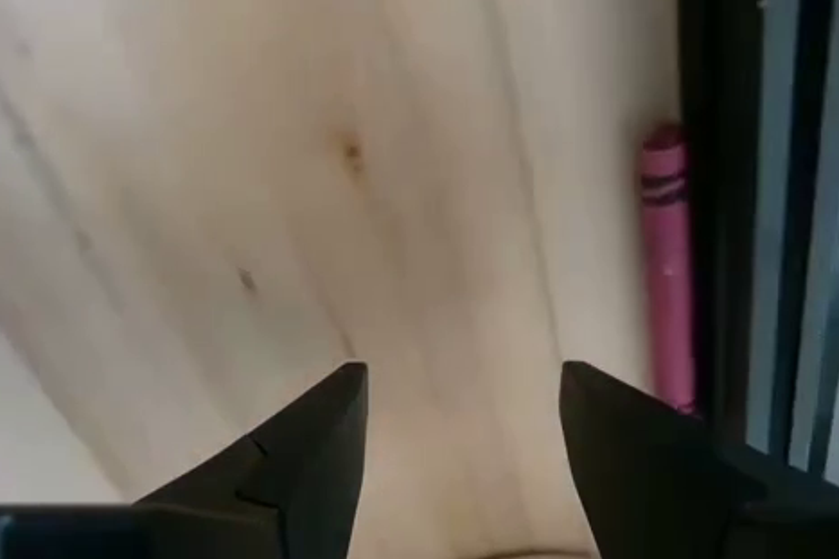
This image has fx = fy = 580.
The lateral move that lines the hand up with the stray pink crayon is 1.6 inches to the right.
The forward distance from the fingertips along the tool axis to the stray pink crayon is 0.5 inches.
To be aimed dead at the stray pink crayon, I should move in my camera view up.
